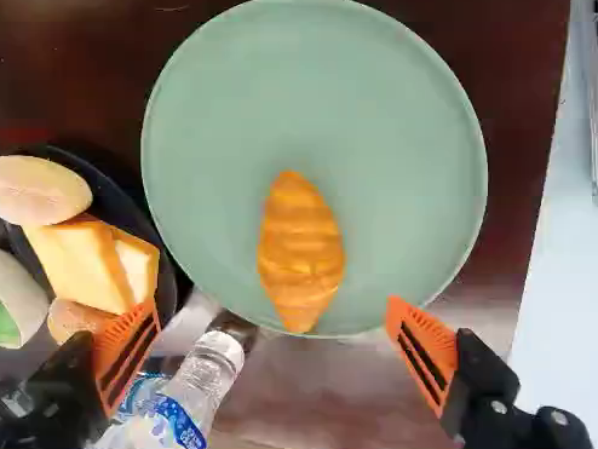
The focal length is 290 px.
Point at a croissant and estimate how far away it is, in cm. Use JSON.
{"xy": [299, 253], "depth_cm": 20.2}
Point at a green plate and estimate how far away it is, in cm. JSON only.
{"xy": [394, 126], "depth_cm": 17.6}
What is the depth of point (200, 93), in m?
0.200
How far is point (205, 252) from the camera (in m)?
0.272
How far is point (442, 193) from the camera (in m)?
0.182
